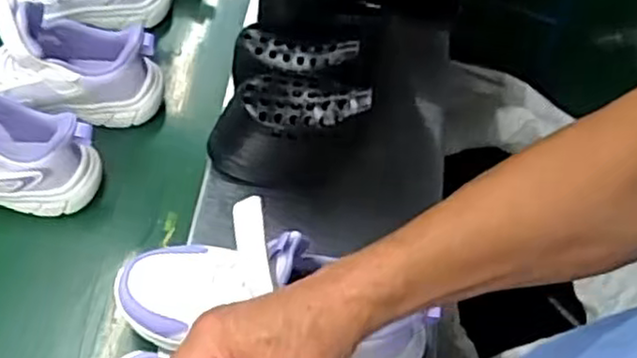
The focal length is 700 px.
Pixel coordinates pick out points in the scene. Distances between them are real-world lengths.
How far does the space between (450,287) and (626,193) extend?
0.103 meters

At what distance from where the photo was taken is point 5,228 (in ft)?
2.179

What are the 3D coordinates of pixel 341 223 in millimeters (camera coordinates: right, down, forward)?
(18, 46, 734)

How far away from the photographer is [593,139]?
406mm

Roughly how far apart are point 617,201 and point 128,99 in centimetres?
48.7

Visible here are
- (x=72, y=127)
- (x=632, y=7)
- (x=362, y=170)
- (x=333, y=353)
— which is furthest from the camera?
(x=632, y=7)

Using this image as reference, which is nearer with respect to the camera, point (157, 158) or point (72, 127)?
point (72, 127)

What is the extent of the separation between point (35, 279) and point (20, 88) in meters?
0.194

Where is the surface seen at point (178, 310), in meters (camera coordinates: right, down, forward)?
(-0.117, 0.108, 0.568)

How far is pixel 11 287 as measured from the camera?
0.643 m

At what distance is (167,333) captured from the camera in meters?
0.575

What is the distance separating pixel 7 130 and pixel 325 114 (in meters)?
0.330

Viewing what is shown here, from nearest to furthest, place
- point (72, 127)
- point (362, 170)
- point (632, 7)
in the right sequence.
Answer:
point (72, 127) < point (362, 170) < point (632, 7)

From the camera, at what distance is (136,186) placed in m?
0.707

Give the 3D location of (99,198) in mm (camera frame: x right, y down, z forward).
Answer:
(-224, 20, 689)

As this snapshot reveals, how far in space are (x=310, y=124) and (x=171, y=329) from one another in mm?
208

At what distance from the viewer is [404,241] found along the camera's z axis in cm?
41.0

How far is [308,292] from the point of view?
1.338ft

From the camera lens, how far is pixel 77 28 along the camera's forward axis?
699 millimetres

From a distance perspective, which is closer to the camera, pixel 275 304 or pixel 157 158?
pixel 275 304

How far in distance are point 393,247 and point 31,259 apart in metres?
0.407

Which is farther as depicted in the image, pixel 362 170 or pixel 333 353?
pixel 362 170

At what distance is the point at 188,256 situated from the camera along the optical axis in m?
0.598
